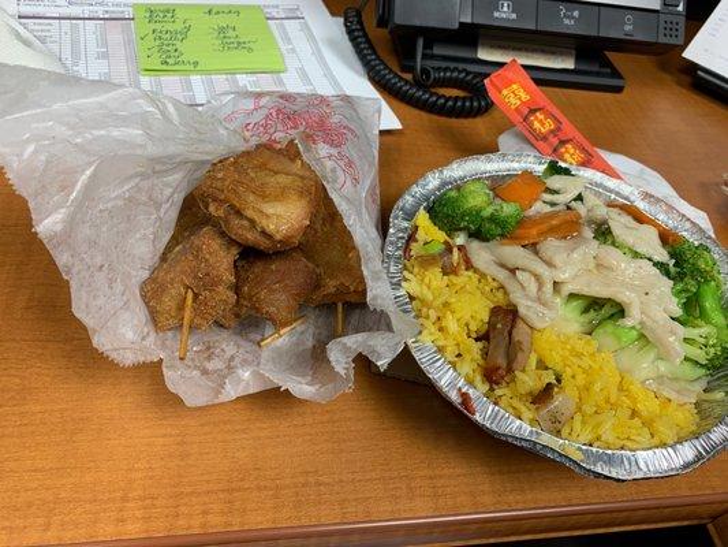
Operator: Need to know how long the steamed broccoli floret seen at (476, 212) is before moving on. (Unit: meters)
Robot: around 0.052 meters
Operator: Work out how far the steamed broccoli floret seen at (476, 212) is from the aluminum foil container seen at (500, 416). (Unit: meters)
Robot: around 0.134 meters
Operator: Give your best guess for how wide the fried chicken piece seen at (261, 196) is. (Unit: meters)
Robot: around 0.064 meters
Operator: Give your best guess for how wide the aluminum foil container is. (Unit: meters)
Robot: around 0.199 meters
Operator: Length of the takeout food seen at (570, 308) (longest side)? (Unit: meters)
Robot: around 0.198 meters
Operator: wondering how long the sliced carrot seen at (545, 227) is
(Unit: meters)
Robot: around 0.048 meters
